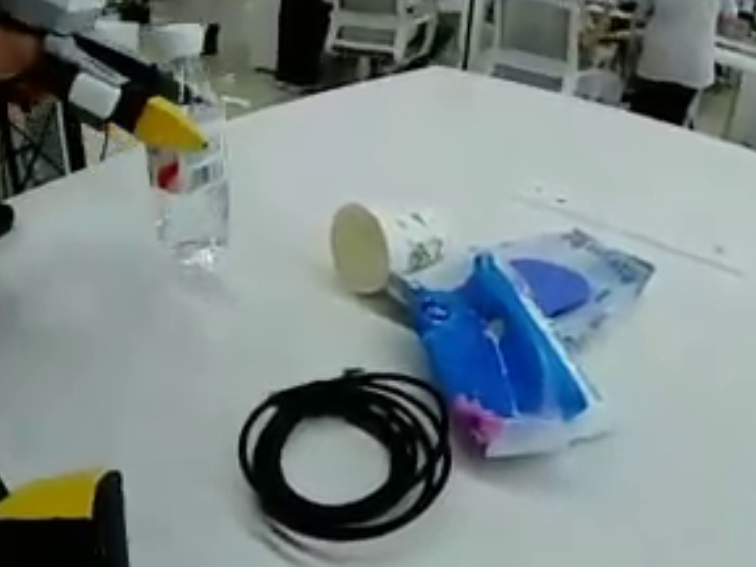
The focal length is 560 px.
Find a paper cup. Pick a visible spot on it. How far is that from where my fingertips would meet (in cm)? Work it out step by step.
Where the fingertips would meet: pixel (487, 464), depth ≈ 12.8 cm
Paper cup: pixel (381, 242), depth ≈ 41.2 cm
Forward = object depth − fingertip depth = 41.2 − 12.8 = 28.4 cm
Right of the fingertips ≈ -5.6 cm
Down from the fingertips ≈ -5.2 cm
Total distance = √(forward² + right² + down²) = √(28.4² + (-5.6)² + (-5.2)²) = 29.4 cm
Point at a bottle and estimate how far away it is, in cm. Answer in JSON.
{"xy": [195, 198], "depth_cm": 36.6}
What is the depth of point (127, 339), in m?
0.351
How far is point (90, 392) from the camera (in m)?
0.299
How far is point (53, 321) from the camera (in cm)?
35.1
